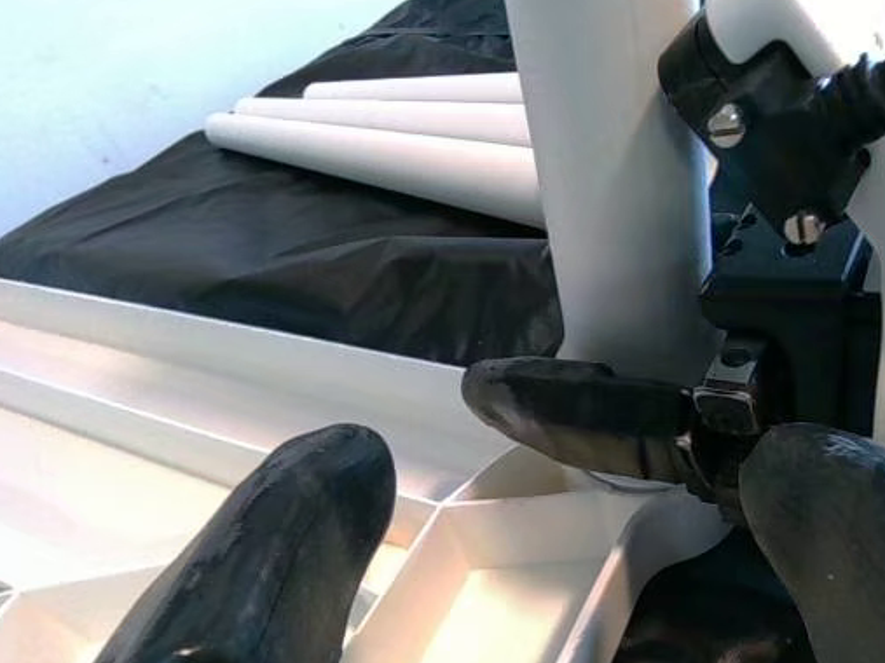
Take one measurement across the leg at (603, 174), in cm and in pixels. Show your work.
Actual size ~ 3.2 cm
Edge pixels: (537, 178), (705, 170)
Size in the image = sqrt((705 - 537)**2 + (178 - 170)**2) = 168 px
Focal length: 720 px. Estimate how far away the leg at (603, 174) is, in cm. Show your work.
Depth = focal length * actual size / size in the image = 720 * 3.2 / 168 = 13.7 cm
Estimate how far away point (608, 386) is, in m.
0.142
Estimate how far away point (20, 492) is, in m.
0.243
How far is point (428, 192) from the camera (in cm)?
35.5
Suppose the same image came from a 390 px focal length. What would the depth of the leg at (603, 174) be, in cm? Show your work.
Depth = focal length * actual size / size in the image = 390 * 3.2 / 168 = 7.4 cm
